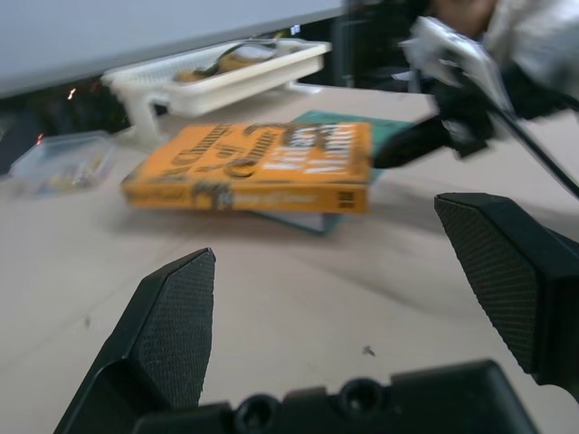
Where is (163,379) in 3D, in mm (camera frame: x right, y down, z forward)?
(-25, 31, 69)

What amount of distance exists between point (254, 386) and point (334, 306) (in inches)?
3.09

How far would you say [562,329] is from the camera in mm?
63

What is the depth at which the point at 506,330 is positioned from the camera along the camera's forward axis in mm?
77

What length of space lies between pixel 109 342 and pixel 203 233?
25.4cm

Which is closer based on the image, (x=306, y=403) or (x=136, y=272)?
(x=306, y=403)

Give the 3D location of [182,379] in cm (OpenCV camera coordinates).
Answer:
(-2.3, 3.4, 7.5)

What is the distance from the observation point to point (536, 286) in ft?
0.207

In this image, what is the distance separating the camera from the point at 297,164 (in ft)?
1.112

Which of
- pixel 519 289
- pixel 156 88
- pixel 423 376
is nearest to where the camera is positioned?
pixel 423 376

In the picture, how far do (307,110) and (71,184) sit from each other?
1.262 ft

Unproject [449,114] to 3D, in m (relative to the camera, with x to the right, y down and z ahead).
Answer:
(0.122, -0.082, 0.276)

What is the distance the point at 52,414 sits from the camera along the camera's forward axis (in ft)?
0.620

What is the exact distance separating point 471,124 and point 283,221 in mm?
175

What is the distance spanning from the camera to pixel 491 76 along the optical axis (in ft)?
0.798

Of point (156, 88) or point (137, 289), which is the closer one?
point (137, 289)

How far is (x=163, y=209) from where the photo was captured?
356 millimetres

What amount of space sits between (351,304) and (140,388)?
202 millimetres

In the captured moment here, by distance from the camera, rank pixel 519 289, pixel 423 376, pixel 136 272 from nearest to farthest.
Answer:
pixel 423 376
pixel 519 289
pixel 136 272

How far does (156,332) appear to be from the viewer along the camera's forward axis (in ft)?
0.231

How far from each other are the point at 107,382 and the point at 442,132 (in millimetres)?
298

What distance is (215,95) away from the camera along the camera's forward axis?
538 mm

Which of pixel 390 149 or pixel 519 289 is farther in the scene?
pixel 390 149
